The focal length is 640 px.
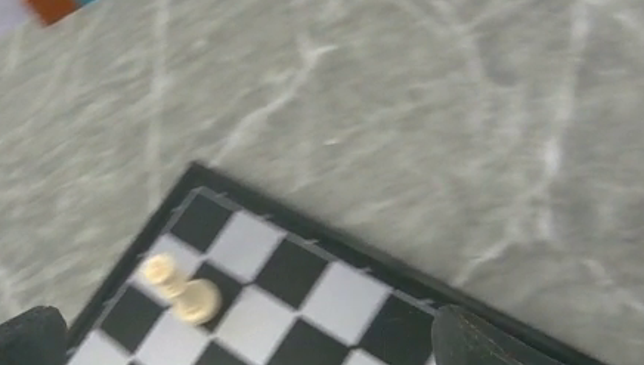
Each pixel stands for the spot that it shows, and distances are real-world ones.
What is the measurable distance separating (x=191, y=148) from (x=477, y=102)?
191 mm

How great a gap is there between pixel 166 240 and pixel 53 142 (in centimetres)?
16.5

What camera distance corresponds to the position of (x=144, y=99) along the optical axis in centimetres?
48.2

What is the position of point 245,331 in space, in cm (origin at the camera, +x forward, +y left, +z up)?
(34.1, 4.2, -8.1)

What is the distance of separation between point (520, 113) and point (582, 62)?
0.156 feet

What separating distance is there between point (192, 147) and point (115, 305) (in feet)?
0.42

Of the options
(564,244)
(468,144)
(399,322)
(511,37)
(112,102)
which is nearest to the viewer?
(399,322)

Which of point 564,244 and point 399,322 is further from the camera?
point 564,244

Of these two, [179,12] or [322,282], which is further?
[179,12]

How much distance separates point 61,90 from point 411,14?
281 millimetres

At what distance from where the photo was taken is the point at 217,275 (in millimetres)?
364

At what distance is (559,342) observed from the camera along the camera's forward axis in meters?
0.30

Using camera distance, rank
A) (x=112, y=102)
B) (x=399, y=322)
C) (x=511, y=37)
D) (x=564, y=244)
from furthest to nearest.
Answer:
(x=112, y=102) → (x=511, y=37) → (x=564, y=244) → (x=399, y=322)

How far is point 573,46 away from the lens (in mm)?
405

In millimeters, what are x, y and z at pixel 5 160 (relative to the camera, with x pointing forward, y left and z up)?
(492, 252, 18)

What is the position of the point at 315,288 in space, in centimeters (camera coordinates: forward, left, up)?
(34.4, 0.4, -5.8)

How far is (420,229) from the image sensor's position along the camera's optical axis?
369 mm

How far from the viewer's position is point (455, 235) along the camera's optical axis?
362 mm

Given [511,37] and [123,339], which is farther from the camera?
[511,37]

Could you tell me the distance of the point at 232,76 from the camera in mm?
469

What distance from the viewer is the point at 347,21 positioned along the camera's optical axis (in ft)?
1.52

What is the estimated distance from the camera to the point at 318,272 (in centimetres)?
34.8

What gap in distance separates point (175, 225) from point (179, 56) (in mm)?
162
